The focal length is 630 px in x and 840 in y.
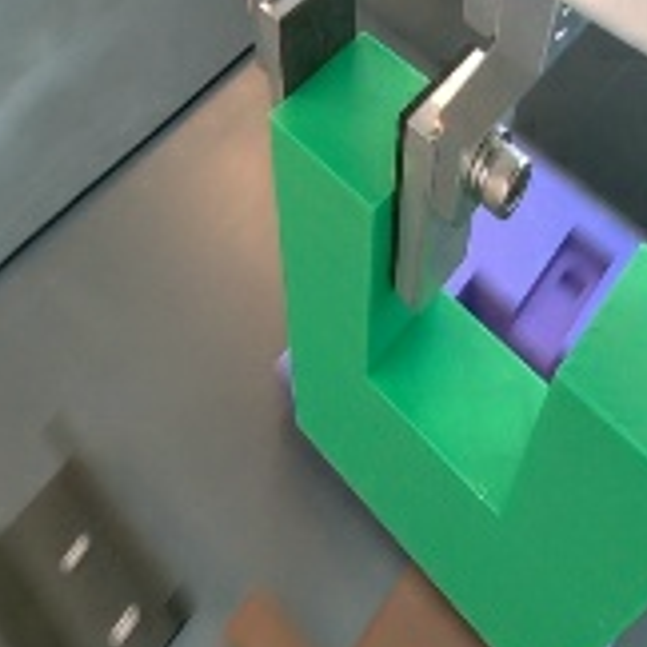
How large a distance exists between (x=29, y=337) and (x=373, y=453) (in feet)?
0.972

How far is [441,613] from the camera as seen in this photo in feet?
1.181

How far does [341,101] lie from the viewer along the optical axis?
238 millimetres

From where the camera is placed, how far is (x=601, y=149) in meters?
0.512

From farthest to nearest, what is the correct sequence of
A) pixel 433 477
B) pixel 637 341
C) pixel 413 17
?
pixel 413 17 → pixel 433 477 → pixel 637 341

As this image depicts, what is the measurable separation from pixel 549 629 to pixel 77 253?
40.9 cm

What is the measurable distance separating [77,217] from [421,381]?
0.357m

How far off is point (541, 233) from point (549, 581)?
9.81 inches

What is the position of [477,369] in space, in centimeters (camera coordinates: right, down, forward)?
(7.1, 1.6, 28.6)

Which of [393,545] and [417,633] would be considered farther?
[393,545]

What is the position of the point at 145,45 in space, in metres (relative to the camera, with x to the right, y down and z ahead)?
(-0.156, -0.183, 0.554)

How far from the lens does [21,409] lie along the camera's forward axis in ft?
1.470

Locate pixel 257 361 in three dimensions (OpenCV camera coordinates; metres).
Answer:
(-0.049, 0.021, 0.467)

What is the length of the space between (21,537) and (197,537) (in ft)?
0.369

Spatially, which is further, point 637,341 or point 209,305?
point 209,305

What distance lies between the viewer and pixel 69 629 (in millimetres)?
377

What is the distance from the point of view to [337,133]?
230mm

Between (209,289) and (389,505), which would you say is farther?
(209,289)

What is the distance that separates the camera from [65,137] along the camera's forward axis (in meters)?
0.521

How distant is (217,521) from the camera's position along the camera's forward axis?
0.415 meters

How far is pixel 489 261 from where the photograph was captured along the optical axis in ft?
1.436

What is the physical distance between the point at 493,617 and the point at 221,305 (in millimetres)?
274

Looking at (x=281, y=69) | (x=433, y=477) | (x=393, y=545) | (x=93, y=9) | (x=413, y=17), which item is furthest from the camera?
(x=413, y=17)
